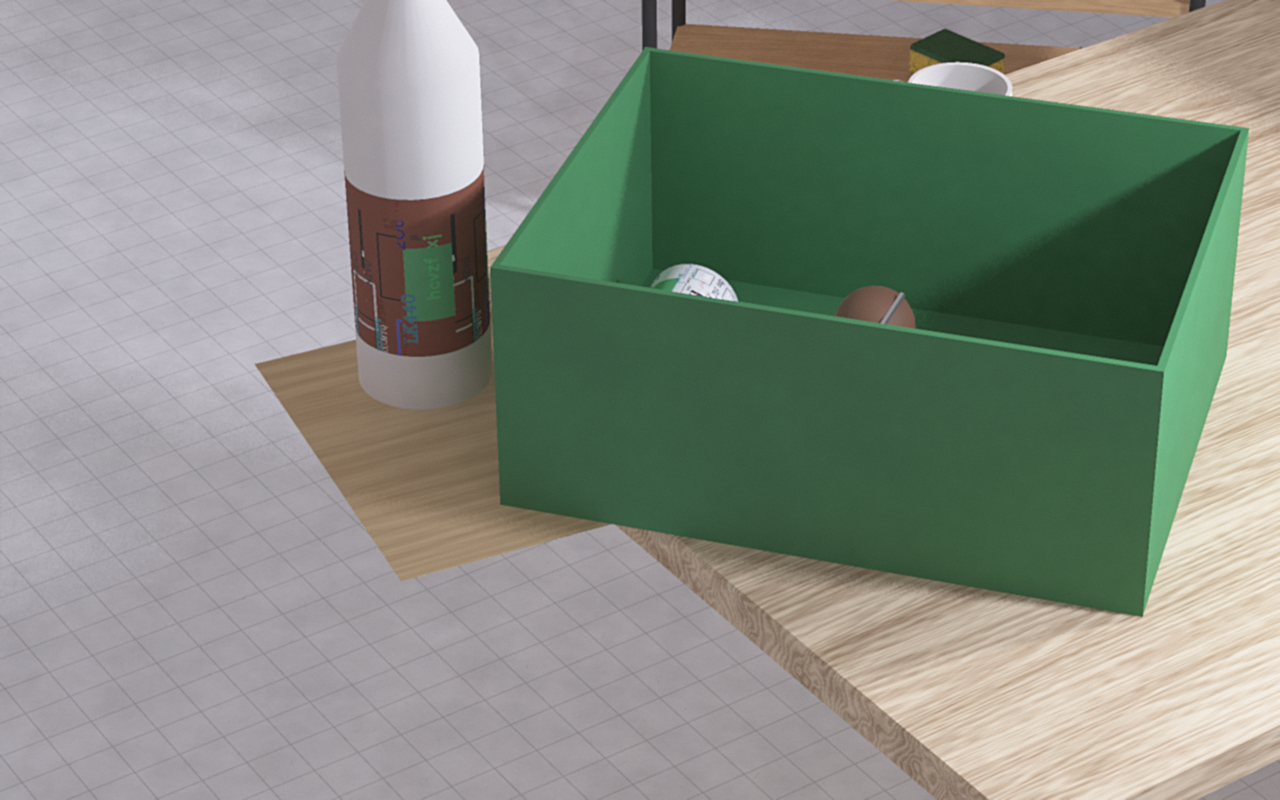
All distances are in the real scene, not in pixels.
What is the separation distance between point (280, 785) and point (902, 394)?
3.385 feet

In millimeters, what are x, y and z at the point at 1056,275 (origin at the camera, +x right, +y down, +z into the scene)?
(275, -82, 2160)

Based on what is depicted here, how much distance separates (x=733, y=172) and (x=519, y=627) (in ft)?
2.757

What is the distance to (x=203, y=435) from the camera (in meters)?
3.207

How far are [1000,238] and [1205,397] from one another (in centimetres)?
18.3

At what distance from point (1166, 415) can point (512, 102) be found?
2000 mm

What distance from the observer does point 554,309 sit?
6.342 ft

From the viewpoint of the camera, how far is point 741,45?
11.576ft

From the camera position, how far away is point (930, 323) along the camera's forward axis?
2.191 meters

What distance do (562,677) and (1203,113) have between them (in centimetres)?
79.6

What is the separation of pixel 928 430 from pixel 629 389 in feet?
0.597

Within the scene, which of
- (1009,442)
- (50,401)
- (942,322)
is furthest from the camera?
(50,401)

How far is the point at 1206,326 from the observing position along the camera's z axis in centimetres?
200.4

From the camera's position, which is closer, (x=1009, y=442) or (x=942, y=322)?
(x=1009, y=442)

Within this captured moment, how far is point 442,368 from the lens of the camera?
6.896 ft

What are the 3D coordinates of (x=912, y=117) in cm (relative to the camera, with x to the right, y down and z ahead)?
(17.7, -18.4, 213.1)

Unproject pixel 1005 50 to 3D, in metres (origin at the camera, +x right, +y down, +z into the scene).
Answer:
(0.392, -0.374, 3.510)

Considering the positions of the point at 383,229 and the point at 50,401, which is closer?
the point at 383,229

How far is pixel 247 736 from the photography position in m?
2.811

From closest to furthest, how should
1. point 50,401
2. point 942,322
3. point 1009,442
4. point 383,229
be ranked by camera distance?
point 1009,442 < point 383,229 < point 942,322 < point 50,401

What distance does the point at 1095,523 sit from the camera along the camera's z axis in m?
1.894

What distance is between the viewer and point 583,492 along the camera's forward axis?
6.556ft

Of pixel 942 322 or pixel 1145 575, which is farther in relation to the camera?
pixel 942 322
